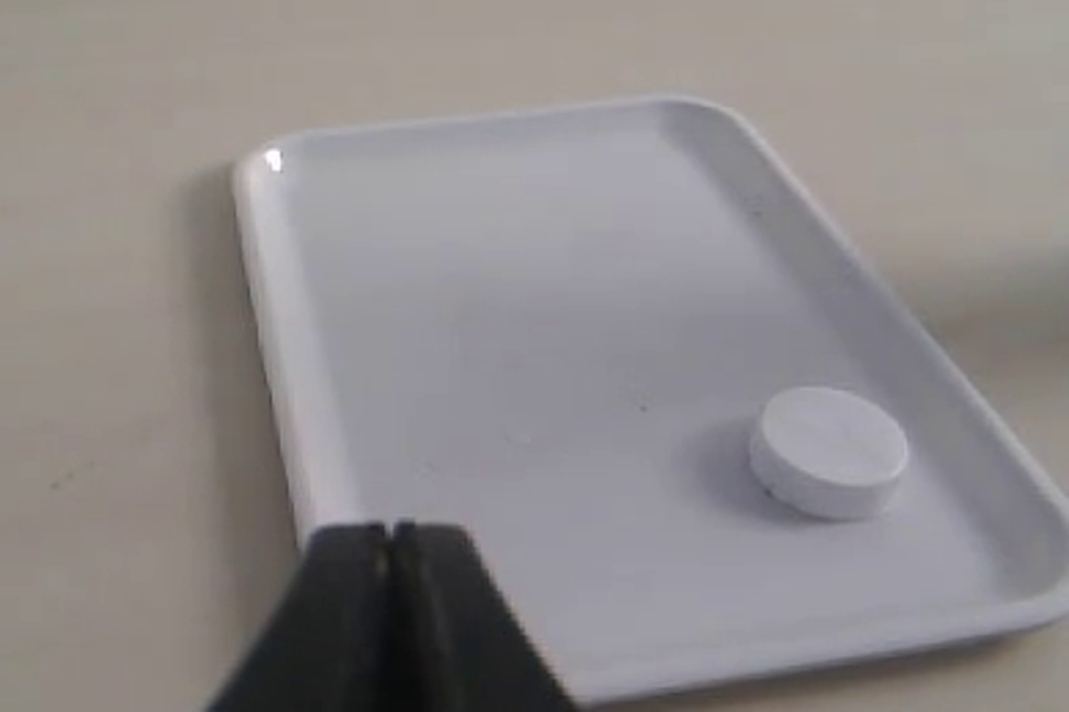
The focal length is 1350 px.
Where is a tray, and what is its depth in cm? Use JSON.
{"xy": [537, 320], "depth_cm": 43.3}
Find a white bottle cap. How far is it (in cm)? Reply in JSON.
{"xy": [828, 452], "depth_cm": 36.6}
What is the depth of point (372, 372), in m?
0.413
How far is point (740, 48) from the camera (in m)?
0.592
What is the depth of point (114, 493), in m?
0.375
